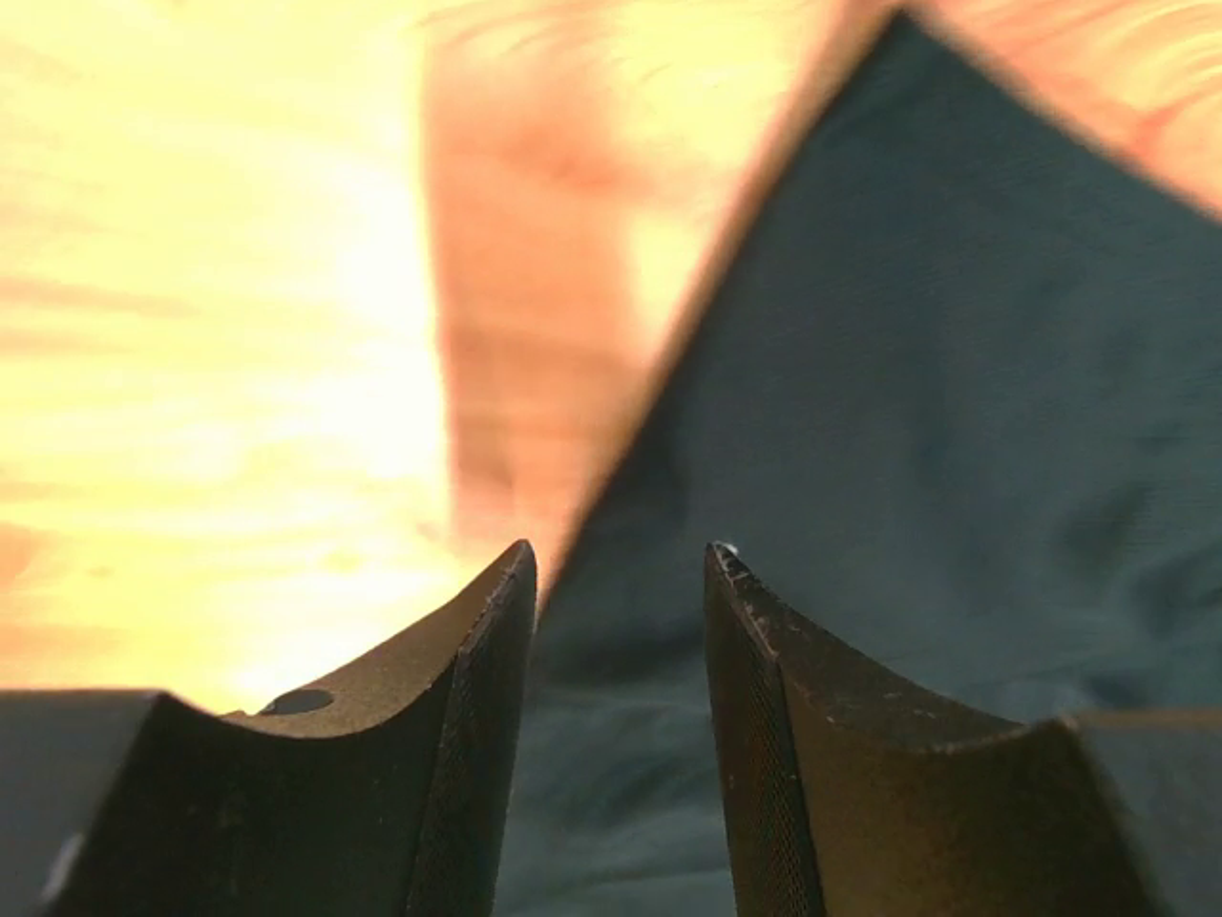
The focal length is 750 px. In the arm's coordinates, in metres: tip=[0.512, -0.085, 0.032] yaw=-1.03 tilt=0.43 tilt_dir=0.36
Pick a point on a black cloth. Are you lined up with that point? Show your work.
Black cloth: pixel (940, 405)
Where the gripper would land: (612, 525)
Error right in the image ≈ 0.069 m
Error up in the image ≈ 0.026 m
Image right, in the arm's axes = (cos(yaw), sin(yaw)) = (cos(-1.03), sin(-1.03)) = (0.515, -0.857)
Image up, in the arm's axes = (-sin(yaw), cos(yaw)) = (0.857, 0.515)
Move = error right * image right + error up * image up = 0.069 * (0.515, -0.857) + 0.026 * (0.857, 0.515) = (0.058, -0.046) m
New position = tip + move = (0.512, -0.085) + (0.058, -0.046) = (0.570, -0.131) m
Length of the move = sqrt(0.058^2 + (-0.046)^2) = 0.074 m
Lined up (within 0.02 m)? 0.074 >= 0.02, so no
